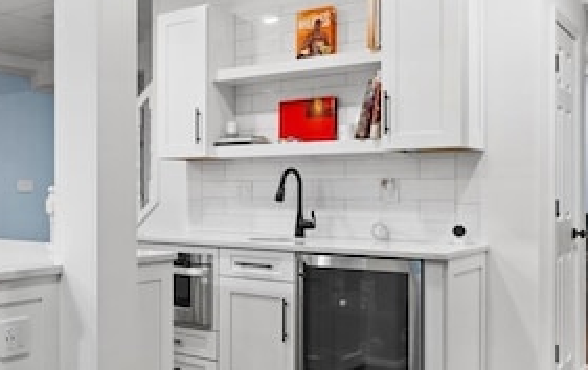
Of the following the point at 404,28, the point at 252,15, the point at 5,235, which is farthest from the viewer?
the point at 5,235

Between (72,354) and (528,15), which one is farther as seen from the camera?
(528,15)

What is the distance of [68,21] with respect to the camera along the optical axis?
247 centimetres

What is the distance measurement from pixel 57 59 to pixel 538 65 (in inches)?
94.5

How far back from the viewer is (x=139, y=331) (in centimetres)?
265

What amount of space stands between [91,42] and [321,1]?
89.0 inches

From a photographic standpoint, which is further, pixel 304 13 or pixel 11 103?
pixel 11 103

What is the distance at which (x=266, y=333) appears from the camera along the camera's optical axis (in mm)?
3784

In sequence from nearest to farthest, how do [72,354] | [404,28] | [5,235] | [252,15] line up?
[72,354] < [404,28] < [252,15] < [5,235]

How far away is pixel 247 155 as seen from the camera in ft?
14.6

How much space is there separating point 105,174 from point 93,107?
9.0 inches

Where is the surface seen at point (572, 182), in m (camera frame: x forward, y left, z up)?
(4.65, -1.55, 0.01)

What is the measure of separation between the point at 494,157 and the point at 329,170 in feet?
3.02

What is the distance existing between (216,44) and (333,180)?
109 cm

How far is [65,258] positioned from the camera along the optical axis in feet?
8.05

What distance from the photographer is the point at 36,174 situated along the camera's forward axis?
7.68m

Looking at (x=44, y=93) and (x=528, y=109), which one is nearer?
(x=528, y=109)

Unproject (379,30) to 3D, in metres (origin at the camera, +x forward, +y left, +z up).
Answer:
(4.04, -0.42, 0.80)

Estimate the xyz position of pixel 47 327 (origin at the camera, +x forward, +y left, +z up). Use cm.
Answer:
(240, 83, -48)

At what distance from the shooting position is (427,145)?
3.77 metres

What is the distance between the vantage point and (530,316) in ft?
12.7

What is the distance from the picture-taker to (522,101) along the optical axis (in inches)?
154

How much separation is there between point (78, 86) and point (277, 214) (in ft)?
7.49
